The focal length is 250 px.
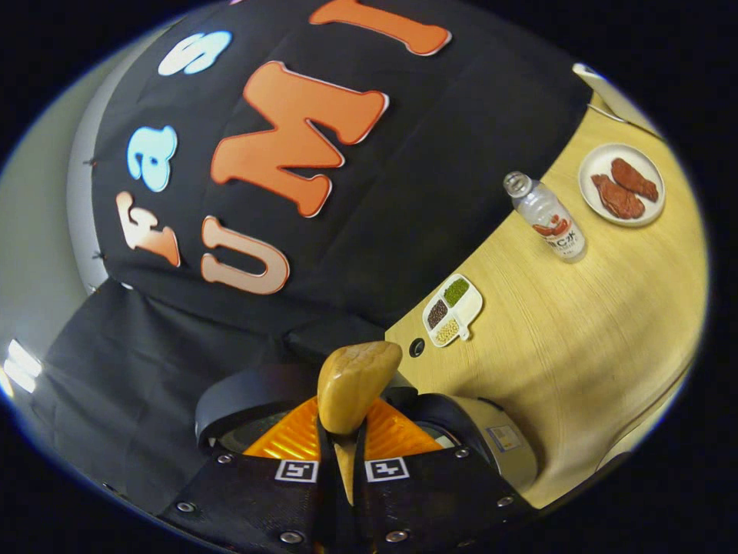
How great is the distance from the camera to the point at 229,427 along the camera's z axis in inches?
4.86

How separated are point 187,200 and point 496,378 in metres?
0.884

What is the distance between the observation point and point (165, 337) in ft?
2.369

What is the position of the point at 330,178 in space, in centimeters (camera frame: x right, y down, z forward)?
(-8.1, -24.9, 50.4)

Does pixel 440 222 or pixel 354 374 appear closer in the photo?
pixel 354 374

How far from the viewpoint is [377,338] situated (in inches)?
41.13

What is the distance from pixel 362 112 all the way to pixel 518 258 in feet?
1.535

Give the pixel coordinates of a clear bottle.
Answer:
(546, 219)

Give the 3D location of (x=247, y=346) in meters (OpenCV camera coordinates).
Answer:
(-0.503, 0.332, 0.900)

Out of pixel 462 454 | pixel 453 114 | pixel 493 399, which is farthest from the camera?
pixel 453 114

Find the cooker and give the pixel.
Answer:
(481, 439)

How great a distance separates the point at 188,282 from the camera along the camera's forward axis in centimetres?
79.7

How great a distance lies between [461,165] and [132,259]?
124.5 centimetres

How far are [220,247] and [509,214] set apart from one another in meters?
0.833

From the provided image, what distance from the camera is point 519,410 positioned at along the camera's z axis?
0.281 meters

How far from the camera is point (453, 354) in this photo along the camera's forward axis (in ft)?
1.669

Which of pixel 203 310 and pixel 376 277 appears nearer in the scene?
pixel 376 277

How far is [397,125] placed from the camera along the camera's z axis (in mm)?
410

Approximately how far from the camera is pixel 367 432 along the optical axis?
90 mm
